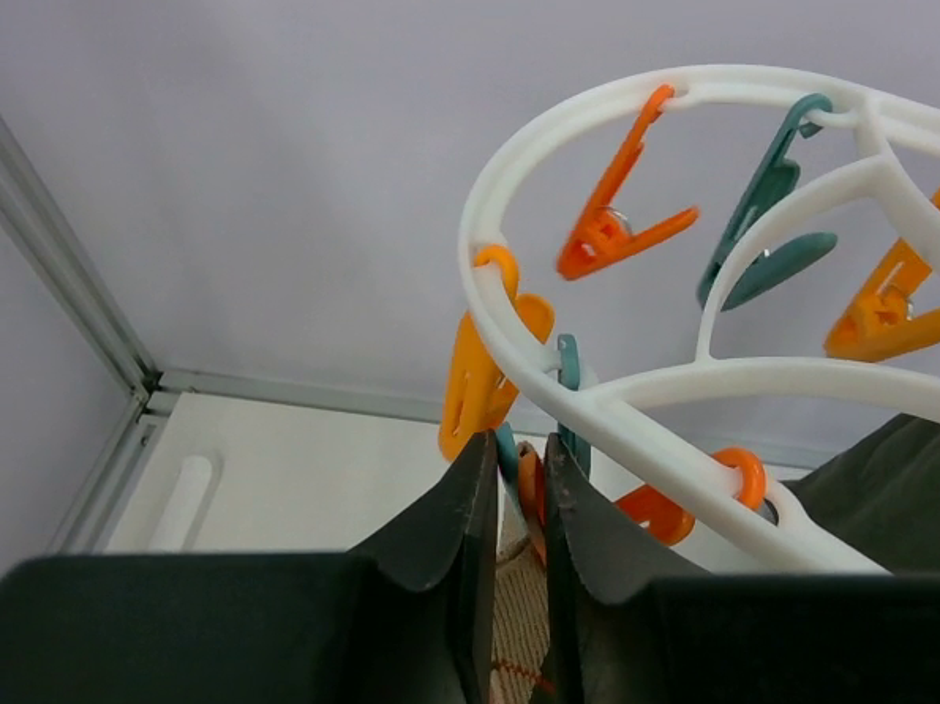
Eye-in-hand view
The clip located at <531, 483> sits 0.6in from the gripper's fingertips.
